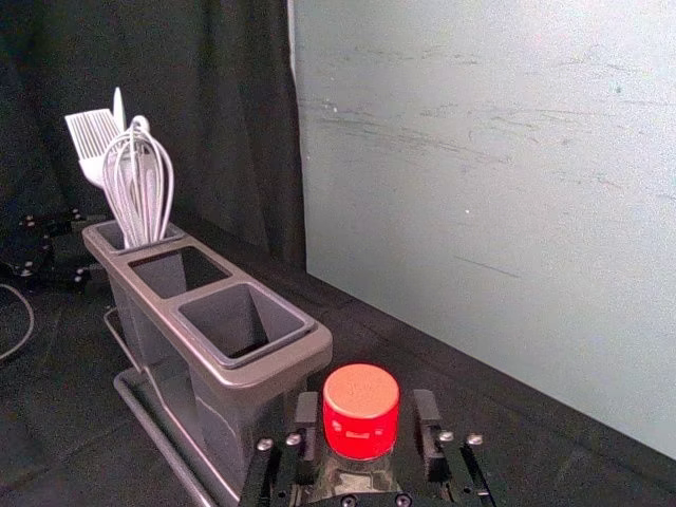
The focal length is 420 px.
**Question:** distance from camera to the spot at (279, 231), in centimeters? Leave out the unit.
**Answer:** 101.8

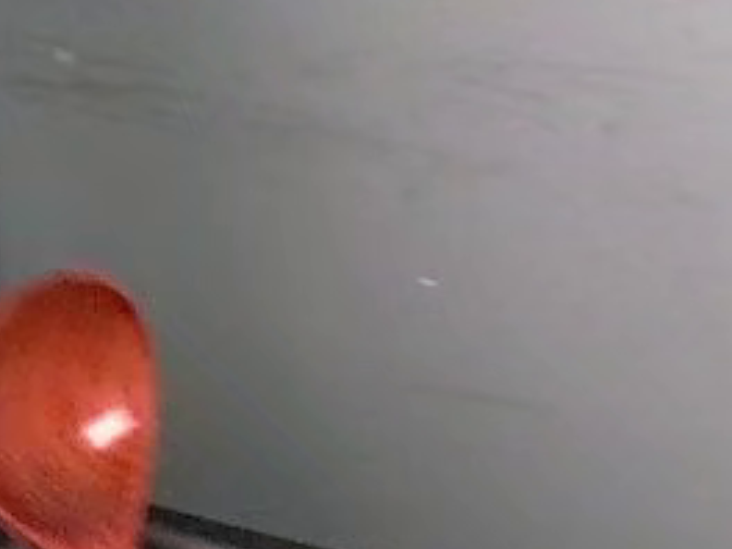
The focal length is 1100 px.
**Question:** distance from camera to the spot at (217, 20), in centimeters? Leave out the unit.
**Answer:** 85.0

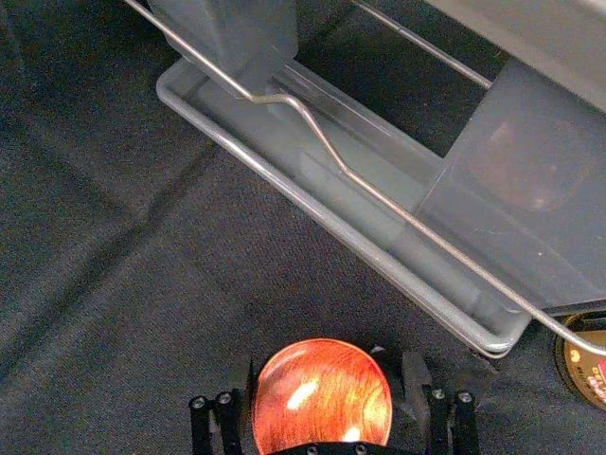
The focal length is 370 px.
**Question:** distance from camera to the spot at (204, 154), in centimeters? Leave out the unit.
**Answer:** 22.3

